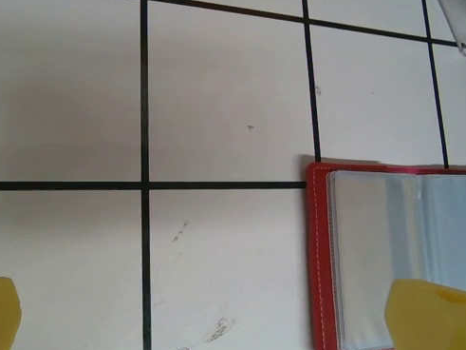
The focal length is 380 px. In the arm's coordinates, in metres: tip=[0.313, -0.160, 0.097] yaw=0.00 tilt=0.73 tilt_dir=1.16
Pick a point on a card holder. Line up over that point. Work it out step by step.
Card holder: at (385, 223)
Going straight down, the gripper lands at: (138, 267)
Gap right in the image ≈ 0.139 m
Gap up in the image ≈ 0.020 m
Image right, in the arm's axes = (cos(yaw), sin(yaw)) = (cos(0.00), sin(0.00)) = (1.000, 0.000)
Image up, in the arm's axes = (-sin(yaw), cos(yaw)) = (0.000, 1.000)
Move = gap right · image right + gap up · image up = 0.139 · (1.000, 0.000) + 0.020 · (0.000, 1.000) = (0.139, 0.020) m
Target = tip + move = (0.313, -0.160) + (0.139, 0.020) = (0.452, -0.140) m
Distance to move = √(0.139² + 0.020²) = 0.140 m
Lined up to begin with (within 0.02 m)? 0.140 ≥ 0.02, so no
